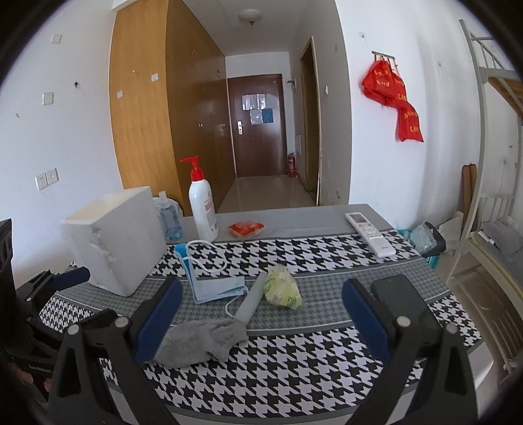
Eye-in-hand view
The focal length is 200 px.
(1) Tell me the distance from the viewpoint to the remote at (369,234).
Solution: 40 cm.
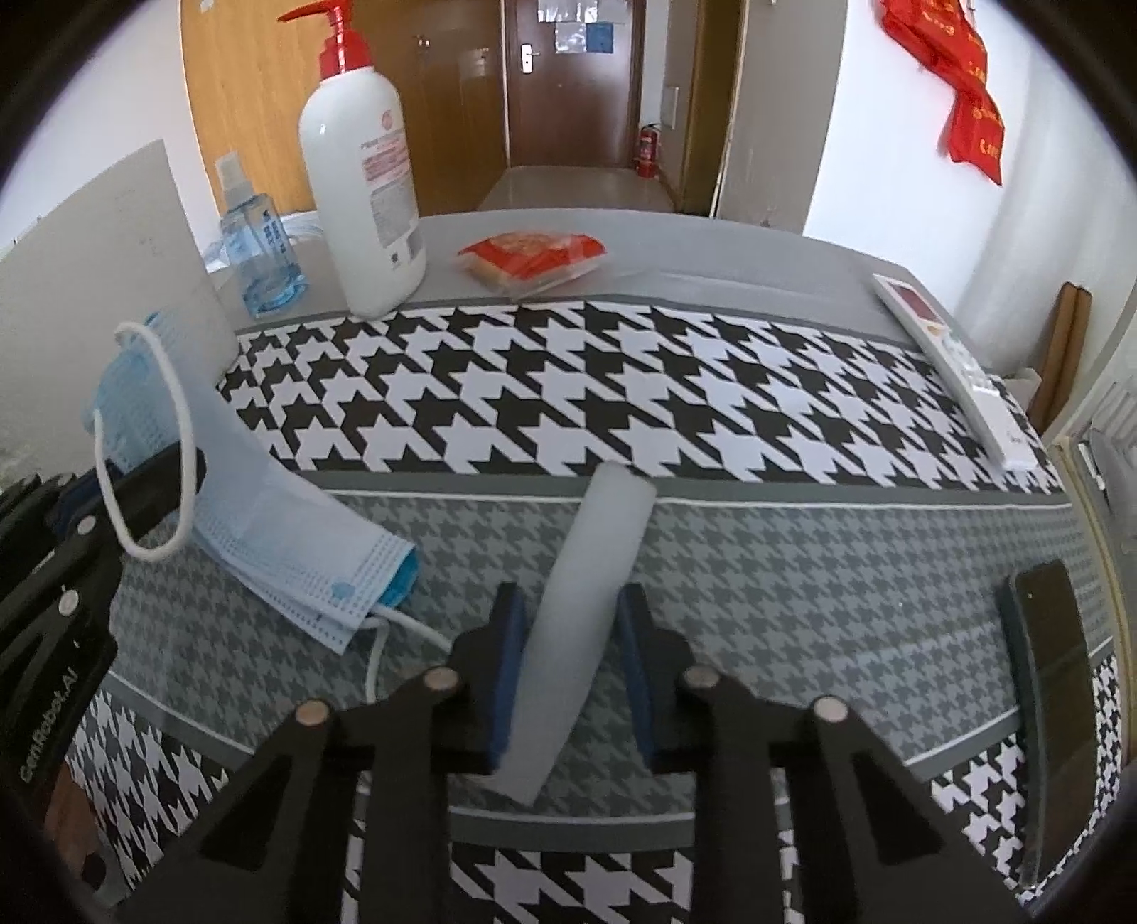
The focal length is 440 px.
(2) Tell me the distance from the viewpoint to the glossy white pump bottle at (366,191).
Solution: 16 cm.
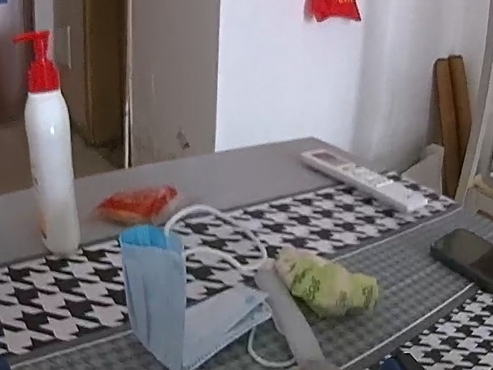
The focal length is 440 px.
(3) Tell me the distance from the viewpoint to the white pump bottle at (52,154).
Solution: 35 cm.
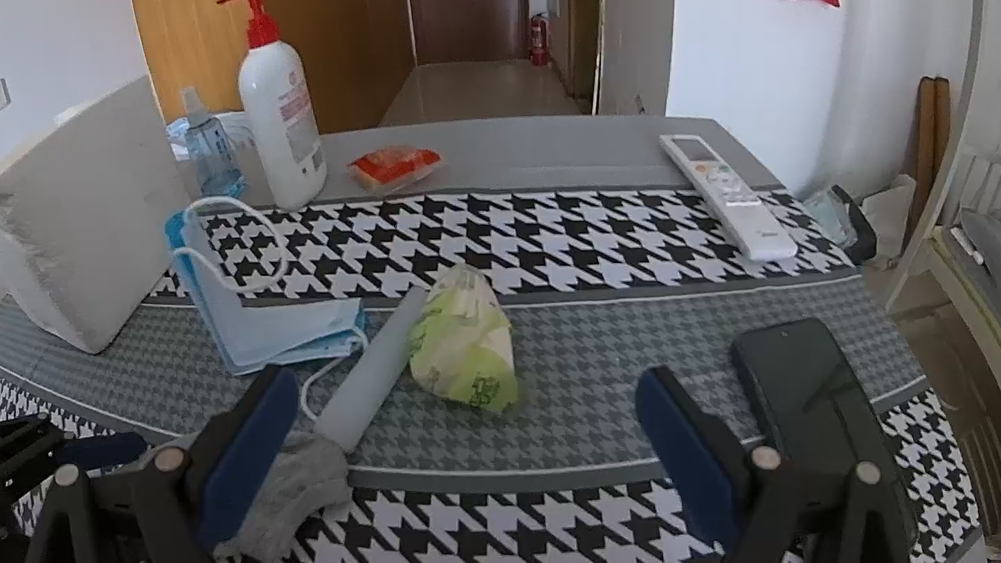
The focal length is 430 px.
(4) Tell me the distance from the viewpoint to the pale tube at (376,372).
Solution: 21 cm.
